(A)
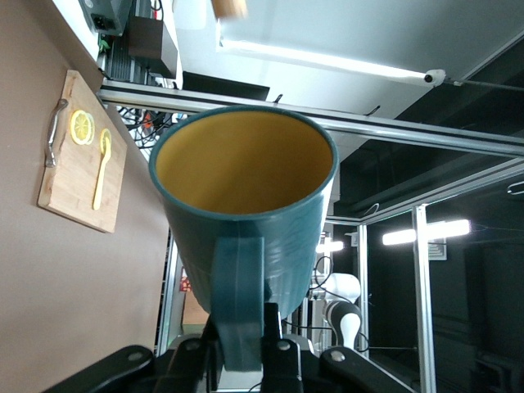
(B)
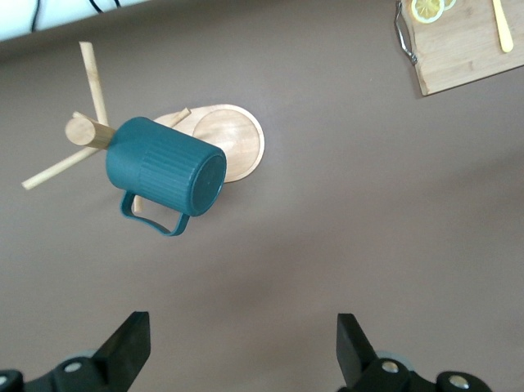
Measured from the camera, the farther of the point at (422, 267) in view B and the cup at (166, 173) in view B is the point at (422, 267) in view B.
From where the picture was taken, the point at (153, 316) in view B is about 0.575 m away.
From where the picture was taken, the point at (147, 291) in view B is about 0.570 m away.
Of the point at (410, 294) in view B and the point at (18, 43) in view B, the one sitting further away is the point at (410, 294) in view B.
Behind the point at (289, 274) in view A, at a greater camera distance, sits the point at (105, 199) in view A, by 0.563 m.
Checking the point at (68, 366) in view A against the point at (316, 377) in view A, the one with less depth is the point at (316, 377) in view A.
